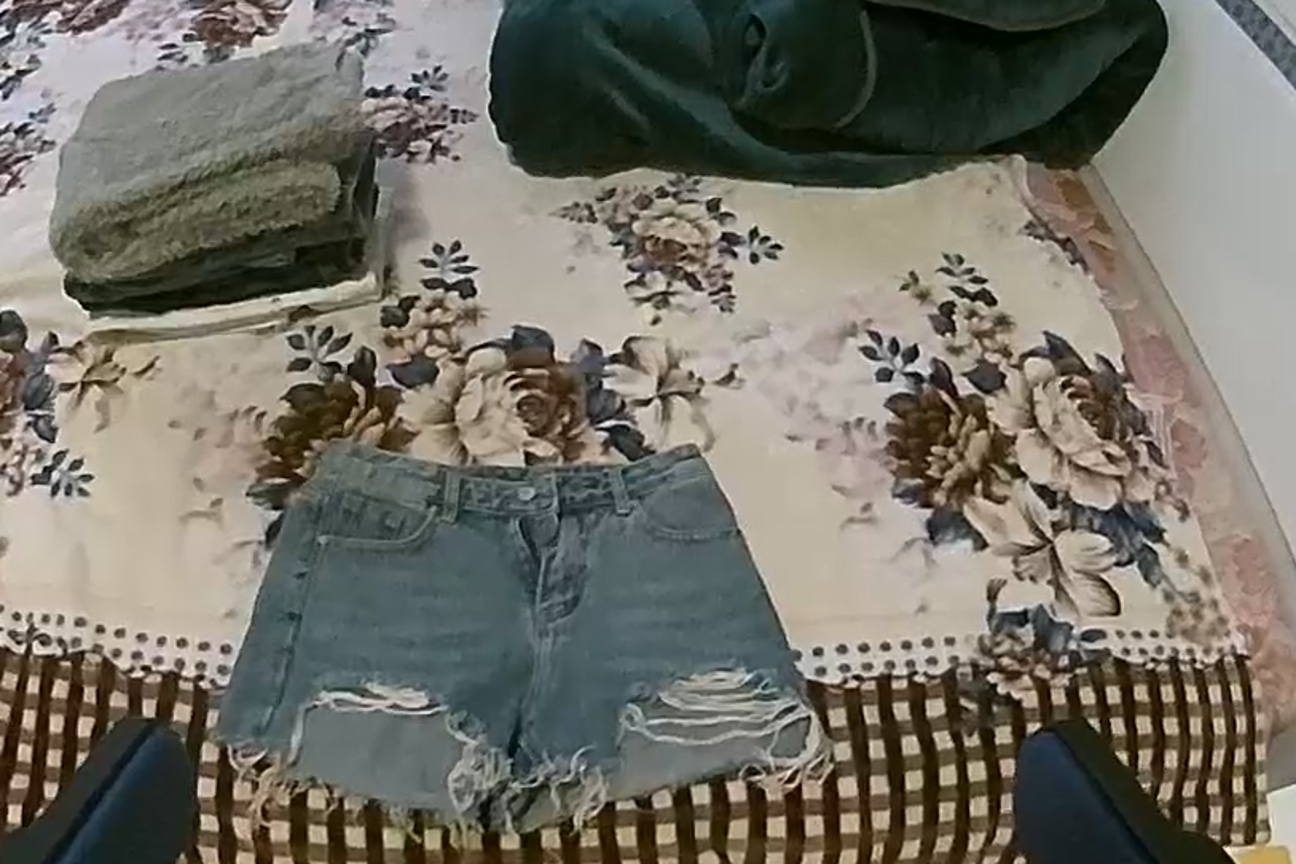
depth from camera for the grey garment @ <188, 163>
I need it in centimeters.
Around 81.5 centimeters.

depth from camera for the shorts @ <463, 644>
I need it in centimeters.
Around 80.3 centimeters.

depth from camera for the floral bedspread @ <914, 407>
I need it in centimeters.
Around 99.0 centimeters.

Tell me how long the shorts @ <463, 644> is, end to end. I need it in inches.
Somewhere around 18.4 inches.

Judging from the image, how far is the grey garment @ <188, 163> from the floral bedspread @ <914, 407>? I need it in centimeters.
75.7 centimeters or so.

